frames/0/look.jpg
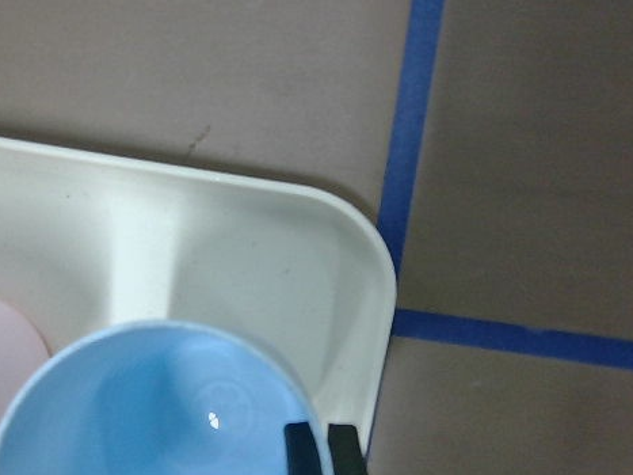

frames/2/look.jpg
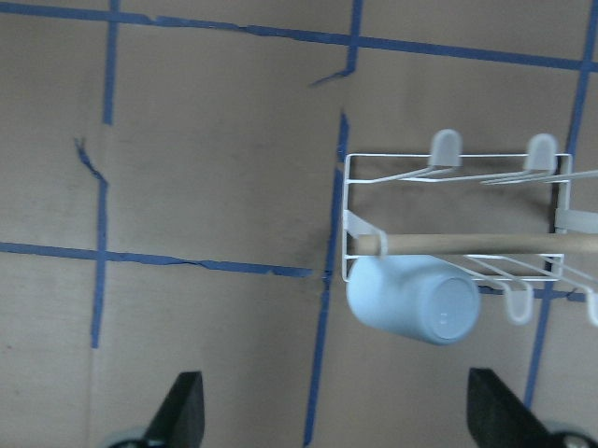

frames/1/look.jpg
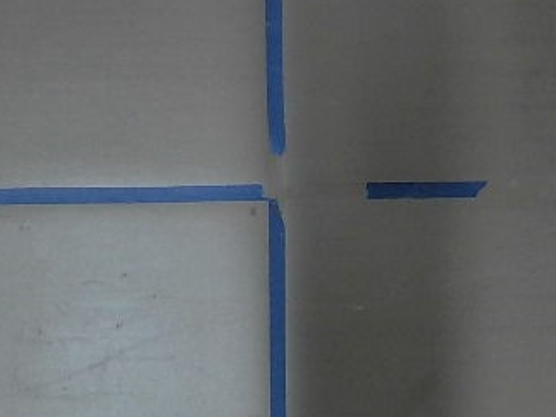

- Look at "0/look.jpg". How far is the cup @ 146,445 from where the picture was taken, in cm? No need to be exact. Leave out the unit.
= 20
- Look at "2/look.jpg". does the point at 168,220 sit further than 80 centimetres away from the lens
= no
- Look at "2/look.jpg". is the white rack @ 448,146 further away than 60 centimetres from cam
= no
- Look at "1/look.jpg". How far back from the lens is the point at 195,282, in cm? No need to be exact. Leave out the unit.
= 49
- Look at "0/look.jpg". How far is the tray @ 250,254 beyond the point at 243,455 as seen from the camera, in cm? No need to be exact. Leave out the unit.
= 8
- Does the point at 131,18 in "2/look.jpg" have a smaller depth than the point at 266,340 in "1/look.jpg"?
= yes
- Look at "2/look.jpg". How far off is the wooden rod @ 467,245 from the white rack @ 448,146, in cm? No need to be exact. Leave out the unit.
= 7
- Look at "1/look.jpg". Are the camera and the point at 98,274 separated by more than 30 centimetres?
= yes
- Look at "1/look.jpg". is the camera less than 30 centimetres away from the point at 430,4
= no
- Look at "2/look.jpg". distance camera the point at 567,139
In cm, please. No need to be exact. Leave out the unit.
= 44
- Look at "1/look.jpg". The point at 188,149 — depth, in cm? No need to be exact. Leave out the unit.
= 48
